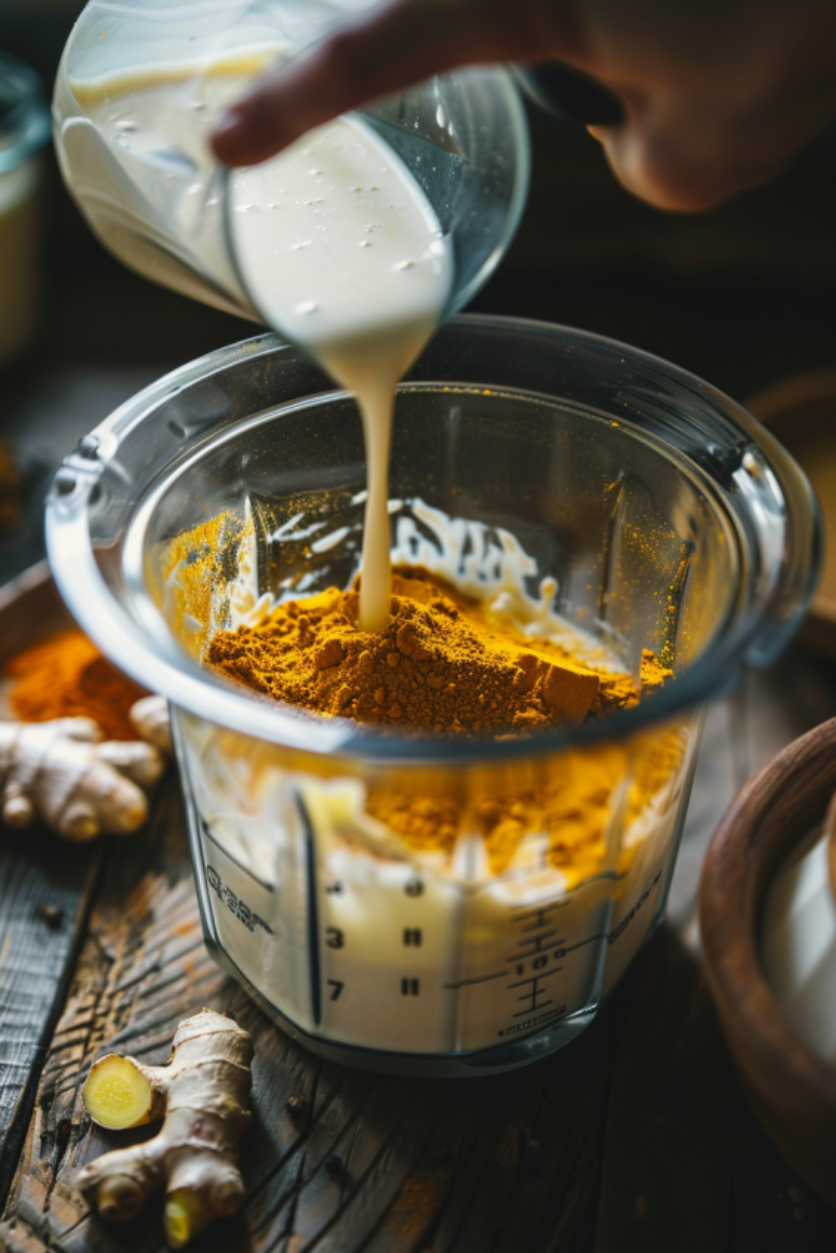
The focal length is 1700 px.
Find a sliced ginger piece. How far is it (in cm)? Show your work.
Pixel: (120, 1093)
Endpoints: (95, 1064), (144, 1125)
Size in the image = sqrt((144 - 95)^2 + (1125 - 1064)^2) = 78 px
Real size ≈ 1.6 cm
Distance from the camera = focal length * real size / size in the image = 1700 * 1.6 / 78 = 34.9 cm
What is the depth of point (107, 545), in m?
0.338
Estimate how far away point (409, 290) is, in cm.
33.7
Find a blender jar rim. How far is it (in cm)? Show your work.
Pixel: (419, 747)
Endpoints: (58, 582), (810, 582)
Size in the image = 810 - 58 = 752 px
Real size ≈ 13.8 cm
Distance from the camera = focal length * real size / size in the image = 1700 * 13.8 / 752 = 31.2 cm
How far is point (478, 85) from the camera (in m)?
0.339
